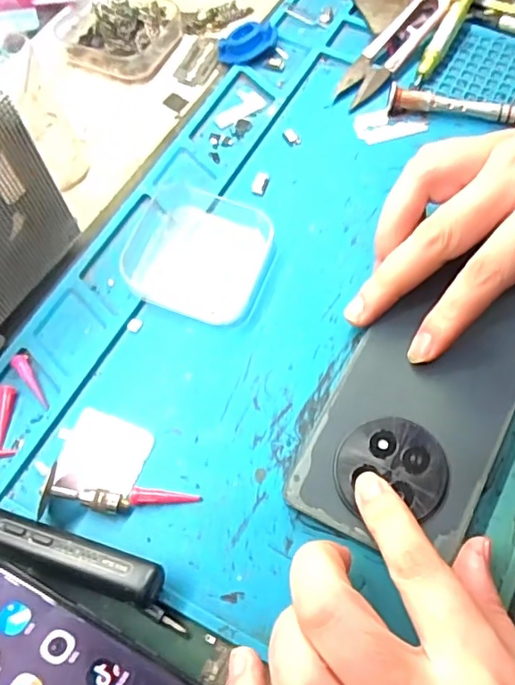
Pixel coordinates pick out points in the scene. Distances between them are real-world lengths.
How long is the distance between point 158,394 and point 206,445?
0.034m

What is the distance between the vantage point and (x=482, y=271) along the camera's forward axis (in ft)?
0.768

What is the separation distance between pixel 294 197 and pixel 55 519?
19.8 centimetres

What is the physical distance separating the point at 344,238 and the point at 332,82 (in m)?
0.110

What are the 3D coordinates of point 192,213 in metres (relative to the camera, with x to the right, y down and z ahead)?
(-0.032, -0.065, 0.305)

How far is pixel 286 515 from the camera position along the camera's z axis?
0.238m

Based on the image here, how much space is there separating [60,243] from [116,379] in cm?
7.6

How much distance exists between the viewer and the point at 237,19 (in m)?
0.388

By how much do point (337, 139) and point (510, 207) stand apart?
0.126 metres

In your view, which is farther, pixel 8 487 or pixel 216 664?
pixel 8 487

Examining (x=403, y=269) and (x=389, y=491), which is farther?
(x=403, y=269)

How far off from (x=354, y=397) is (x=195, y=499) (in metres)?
0.083

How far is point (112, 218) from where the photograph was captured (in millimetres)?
317

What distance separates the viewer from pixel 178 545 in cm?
23.5

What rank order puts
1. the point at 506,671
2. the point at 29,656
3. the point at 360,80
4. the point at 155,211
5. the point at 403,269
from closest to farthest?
1. the point at 506,671
2. the point at 29,656
3. the point at 403,269
4. the point at 155,211
5. the point at 360,80

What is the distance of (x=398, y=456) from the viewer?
23.4 centimetres

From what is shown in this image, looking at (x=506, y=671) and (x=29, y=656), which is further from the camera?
(x=29, y=656)

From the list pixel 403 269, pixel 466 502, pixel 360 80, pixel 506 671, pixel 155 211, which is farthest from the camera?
pixel 360 80

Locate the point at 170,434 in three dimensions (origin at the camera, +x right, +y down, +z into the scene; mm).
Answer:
(-38, 42, 258)

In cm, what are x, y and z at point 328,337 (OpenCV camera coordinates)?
(3.5, -0.2, 27.5)

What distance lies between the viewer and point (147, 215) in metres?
0.310

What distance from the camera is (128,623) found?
22.4 centimetres

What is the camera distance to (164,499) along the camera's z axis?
0.242 meters
